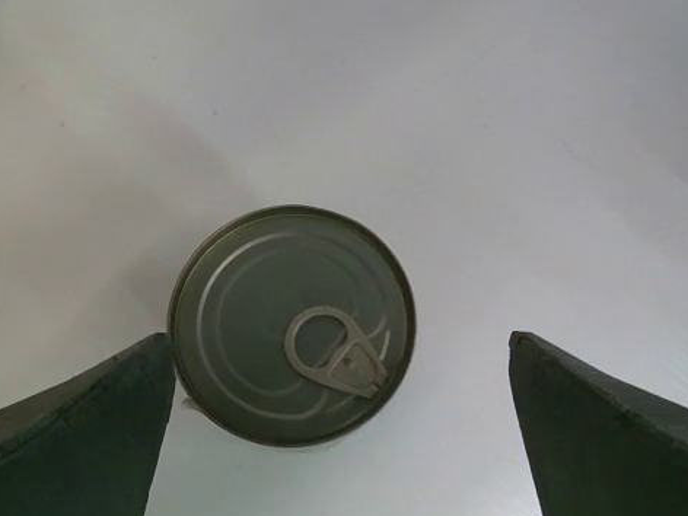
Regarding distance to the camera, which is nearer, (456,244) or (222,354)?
(222,354)

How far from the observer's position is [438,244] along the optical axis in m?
0.29

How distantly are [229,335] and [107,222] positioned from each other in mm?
159

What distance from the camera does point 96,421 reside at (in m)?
0.10

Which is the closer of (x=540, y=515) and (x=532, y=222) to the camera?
(x=540, y=515)

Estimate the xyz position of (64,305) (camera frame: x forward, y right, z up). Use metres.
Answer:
(0.278, -0.137, -0.023)

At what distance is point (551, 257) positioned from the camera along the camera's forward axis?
294 millimetres

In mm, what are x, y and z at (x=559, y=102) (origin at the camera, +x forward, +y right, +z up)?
(328, 124, 89)

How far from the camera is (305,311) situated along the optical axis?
171 mm

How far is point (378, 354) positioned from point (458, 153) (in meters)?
0.18

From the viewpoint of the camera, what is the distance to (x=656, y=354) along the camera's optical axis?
10.93 inches

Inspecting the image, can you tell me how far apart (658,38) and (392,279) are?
28.4 cm

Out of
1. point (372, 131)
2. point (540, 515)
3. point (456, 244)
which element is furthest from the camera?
point (372, 131)

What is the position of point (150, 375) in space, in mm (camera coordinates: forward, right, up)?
(131, -45, -27)

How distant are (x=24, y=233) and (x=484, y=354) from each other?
0.24 m

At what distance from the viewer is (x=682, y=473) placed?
7.2cm

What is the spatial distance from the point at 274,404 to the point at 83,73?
25.4cm

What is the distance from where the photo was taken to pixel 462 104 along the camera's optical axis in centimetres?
32.6

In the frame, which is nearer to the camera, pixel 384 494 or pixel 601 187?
pixel 384 494

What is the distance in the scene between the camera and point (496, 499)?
0.827 feet

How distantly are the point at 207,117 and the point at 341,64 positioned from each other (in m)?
0.08

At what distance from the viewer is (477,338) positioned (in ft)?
0.91

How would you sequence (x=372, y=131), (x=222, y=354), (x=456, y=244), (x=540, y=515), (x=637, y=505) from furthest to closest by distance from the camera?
(x=372, y=131), (x=456, y=244), (x=540, y=515), (x=222, y=354), (x=637, y=505)
